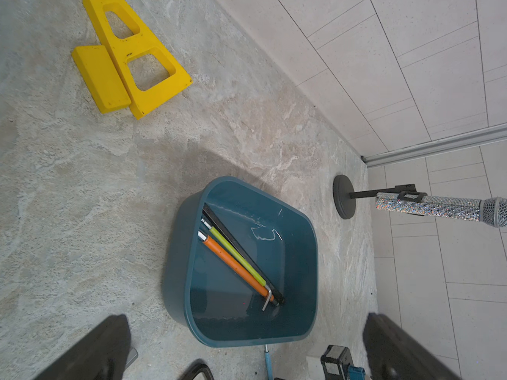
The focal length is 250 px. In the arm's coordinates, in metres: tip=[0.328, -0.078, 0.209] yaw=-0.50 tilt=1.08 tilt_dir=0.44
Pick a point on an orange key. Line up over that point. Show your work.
Orange key: pixel (229, 260)
Going straight down, the gripper lands at: (80, 292)
Offset right in the picture: about 0.166 m
Offset up in the picture: about 0.027 m
Picture right, in the arm's axes = (cos(yaw), sin(yaw)) = (cos(-0.50), sin(-0.50)) = (0.878, -0.479)
Picture up, in the arm's axes = (-sin(yaw), cos(yaw)) = (0.479, 0.878)
Move = offset right * picture right + offset up * picture up = 0.166 * (0.878, -0.479) + 0.027 * (0.479, 0.878) = (0.159, -0.056) m
New position = tip + move = (0.328, -0.078) + (0.159, -0.056) = (0.487, -0.134) m
Length of the move = sqrt(0.159^2 + (-0.056)^2) = 0.169 m
Lined up to begin with (within 0.02 m)? 0.169 >= 0.02, so no
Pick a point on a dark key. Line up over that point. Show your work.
Dark key: pixel (220, 224)
Going straight down, the gripper lands at: (80, 292)
Offset right in the picture: about 0.148 m
Offset up in the picture: about 0.069 m
Picture right, in the arm's axes = (cos(yaw), sin(yaw)) = (cos(-0.50), sin(-0.50)) = (0.878, -0.479)
Picture up, in the arm's axes = (-sin(yaw), cos(yaw)) = (0.479, 0.878)
Move = offset right * picture right + offset up * picture up = 0.148 * (0.878, -0.479) + 0.069 * (0.479, 0.878) = (0.163, -0.010) m
New position = tip + move = (0.328, -0.078) + (0.163, -0.010) = (0.491, -0.088) m
Length of the move = sqrt(0.163^2 + (-0.010)^2) = 0.163 m
Lined up to begin with (within 0.02 m)? 0.163 >= 0.02, so no
